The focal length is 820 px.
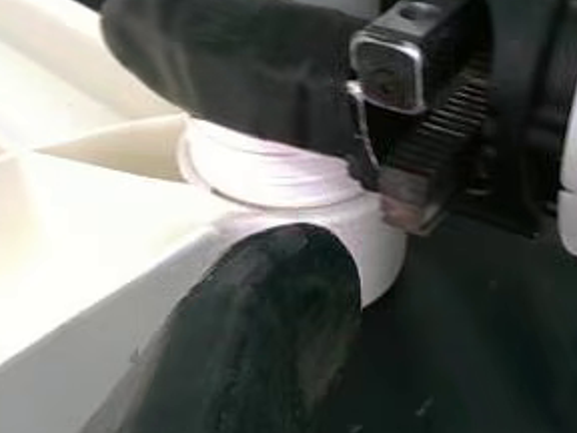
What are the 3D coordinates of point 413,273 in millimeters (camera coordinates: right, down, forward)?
(34, 15, 214)

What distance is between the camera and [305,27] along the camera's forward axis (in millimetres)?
133

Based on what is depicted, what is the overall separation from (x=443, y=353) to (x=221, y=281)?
12.2cm

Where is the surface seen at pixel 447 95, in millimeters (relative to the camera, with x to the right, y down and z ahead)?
(24, -19, 122)

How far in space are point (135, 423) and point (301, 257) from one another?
0.101 ft

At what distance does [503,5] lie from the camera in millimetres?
108

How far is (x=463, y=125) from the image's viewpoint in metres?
0.12

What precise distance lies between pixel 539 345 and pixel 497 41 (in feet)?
0.34

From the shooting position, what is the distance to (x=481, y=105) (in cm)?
12.0

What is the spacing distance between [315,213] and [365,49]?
0.06m

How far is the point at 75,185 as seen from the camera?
0.601 feet

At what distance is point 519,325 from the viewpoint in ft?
0.65

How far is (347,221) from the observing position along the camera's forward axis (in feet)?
0.58

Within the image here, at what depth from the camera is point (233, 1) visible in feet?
0.46

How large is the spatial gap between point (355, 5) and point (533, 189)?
0.06 m

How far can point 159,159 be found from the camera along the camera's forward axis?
20.3 centimetres

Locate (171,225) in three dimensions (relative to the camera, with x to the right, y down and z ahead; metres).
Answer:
(-0.024, 0.001, 0.177)

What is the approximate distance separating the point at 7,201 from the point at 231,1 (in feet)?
0.23
